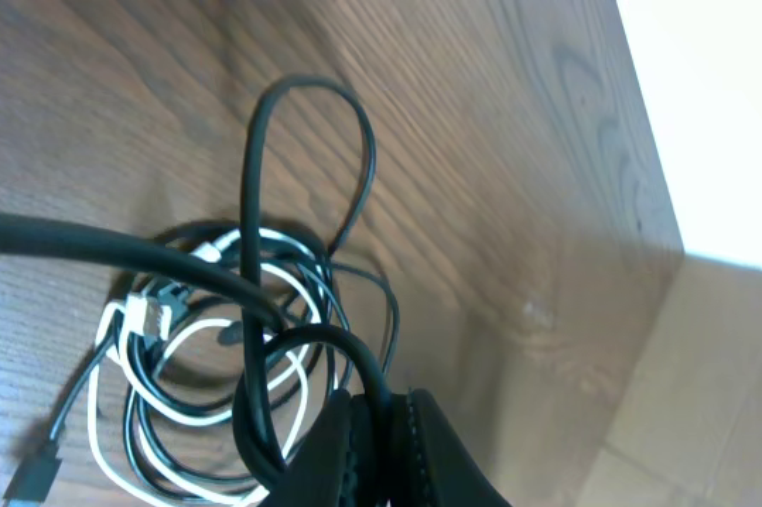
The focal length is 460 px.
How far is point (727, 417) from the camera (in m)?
0.78
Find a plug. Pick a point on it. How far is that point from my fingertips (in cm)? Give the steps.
Where the fingertips would meet: pixel (379, 417), depth ≈ 9.5 cm
Plug: pixel (38, 466), depth ≈ 19.9 cm
Ahead = object depth - fingertip depth = 19.9 - 9.5 = 10.4 cm
Right of the fingertips ≈ -15.1 cm
Down from the fingertips ≈ 5.9 cm
Total distance = √(ahead² + right² + down²) = √(10.4² + (-15.1)² + 5.9²) = 19.3 cm
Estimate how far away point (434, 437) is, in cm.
7.1
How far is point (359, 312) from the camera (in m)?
0.32
